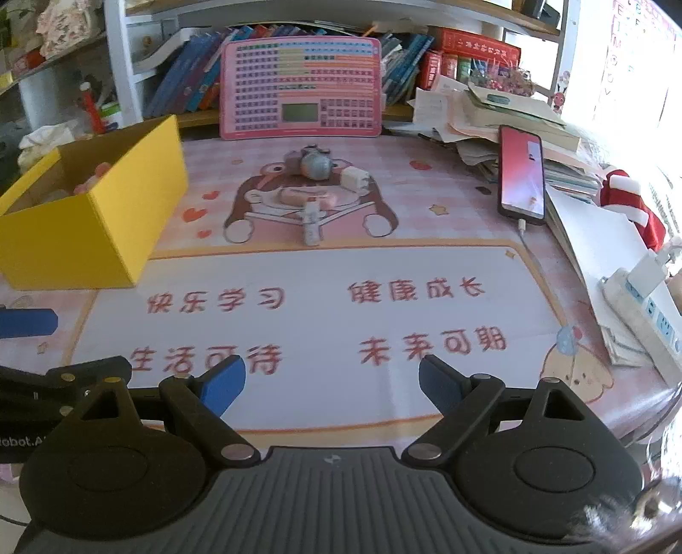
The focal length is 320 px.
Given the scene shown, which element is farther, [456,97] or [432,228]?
[456,97]

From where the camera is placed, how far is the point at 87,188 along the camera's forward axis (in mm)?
310

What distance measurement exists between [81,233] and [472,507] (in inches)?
13.15

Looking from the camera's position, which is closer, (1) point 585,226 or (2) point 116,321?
(2) point 116,321

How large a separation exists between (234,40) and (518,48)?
0.654 m

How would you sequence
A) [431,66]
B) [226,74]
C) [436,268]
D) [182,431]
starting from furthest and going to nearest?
[431,66], [226,74], [436,268], [182,431]

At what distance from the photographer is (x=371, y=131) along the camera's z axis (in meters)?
0.568

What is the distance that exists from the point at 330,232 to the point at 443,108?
359mm

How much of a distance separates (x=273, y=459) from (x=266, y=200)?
38.5 cm

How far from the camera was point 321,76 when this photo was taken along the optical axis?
20.47 inches

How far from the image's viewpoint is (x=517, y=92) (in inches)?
20.86

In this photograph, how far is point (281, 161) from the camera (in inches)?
19.23

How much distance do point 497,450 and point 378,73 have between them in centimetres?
65.1

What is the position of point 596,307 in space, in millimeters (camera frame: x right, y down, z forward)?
(294, 26, 259)

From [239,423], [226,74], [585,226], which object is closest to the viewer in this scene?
[239,423]

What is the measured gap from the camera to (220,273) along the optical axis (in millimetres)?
307

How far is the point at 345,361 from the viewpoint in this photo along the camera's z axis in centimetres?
24.4

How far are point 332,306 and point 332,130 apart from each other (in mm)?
424

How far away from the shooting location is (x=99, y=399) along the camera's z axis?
6.3 cm

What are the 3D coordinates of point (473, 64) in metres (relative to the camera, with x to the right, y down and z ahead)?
(0.349, -0.533, 0.580)

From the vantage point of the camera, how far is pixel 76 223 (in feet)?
0.727

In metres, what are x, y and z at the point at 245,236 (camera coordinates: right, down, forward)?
(-0.096, -0.054, 0.349)

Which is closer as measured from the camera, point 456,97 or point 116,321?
point 116,321
